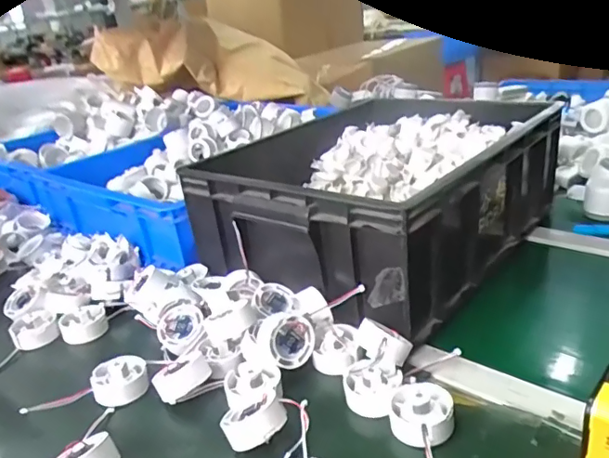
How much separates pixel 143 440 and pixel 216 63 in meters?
1.071

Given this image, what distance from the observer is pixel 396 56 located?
1.940 meters

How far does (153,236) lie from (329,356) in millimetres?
358

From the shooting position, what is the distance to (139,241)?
0.826 metres

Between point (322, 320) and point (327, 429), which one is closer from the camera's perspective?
point (327, 429)

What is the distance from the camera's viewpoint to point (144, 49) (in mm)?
1292

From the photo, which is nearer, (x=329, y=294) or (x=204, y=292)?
(x=329, y=294)

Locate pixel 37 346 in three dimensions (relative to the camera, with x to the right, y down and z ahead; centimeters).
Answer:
(-34.2, 15.0, 68.5)

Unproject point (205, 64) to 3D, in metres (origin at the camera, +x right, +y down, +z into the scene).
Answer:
(-0.246, -0.409, 1.333)

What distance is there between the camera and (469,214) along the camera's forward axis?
1.982 feet

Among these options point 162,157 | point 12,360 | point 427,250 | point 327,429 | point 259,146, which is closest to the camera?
point 327,429

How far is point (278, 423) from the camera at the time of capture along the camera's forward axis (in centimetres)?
44.9

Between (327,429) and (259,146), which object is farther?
(259,146)

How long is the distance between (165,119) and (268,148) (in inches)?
18.18

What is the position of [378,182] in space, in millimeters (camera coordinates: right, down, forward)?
(107, -67, 772)

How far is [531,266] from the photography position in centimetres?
76.2

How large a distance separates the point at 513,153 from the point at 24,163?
3.484 ft

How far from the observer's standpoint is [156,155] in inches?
41.90

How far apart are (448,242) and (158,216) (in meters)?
0.388

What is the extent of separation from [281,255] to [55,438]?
31.7 cm

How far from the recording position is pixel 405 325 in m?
0.543

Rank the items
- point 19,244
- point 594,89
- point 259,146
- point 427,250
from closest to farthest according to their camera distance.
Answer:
point 427,250 → point 259,146 → point 19,244 → point 594,89

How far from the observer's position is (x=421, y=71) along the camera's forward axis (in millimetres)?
2073
